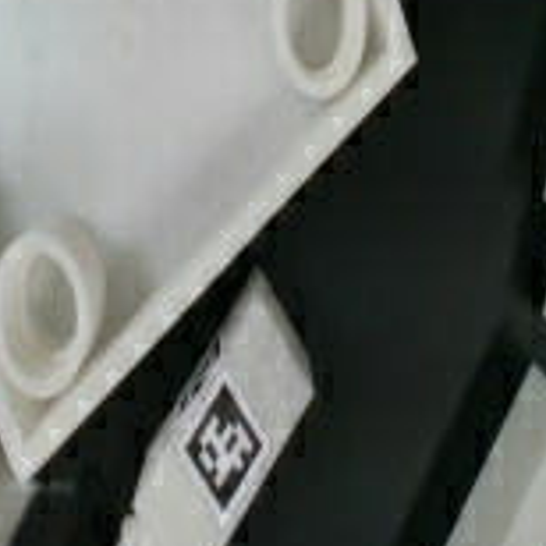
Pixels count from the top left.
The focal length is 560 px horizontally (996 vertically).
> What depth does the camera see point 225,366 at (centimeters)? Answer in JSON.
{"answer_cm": 20.4}
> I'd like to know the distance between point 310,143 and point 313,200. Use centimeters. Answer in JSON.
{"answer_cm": 3.4}
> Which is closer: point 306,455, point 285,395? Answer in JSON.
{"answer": "point 285,395"}
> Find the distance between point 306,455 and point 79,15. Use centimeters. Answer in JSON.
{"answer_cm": 13.3}
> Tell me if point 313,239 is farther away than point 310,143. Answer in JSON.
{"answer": true}
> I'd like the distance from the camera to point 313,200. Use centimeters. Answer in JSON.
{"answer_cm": 22.7}
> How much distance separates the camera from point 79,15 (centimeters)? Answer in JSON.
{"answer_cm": 21.3}
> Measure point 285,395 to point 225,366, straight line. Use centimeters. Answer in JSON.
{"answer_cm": 2.3}
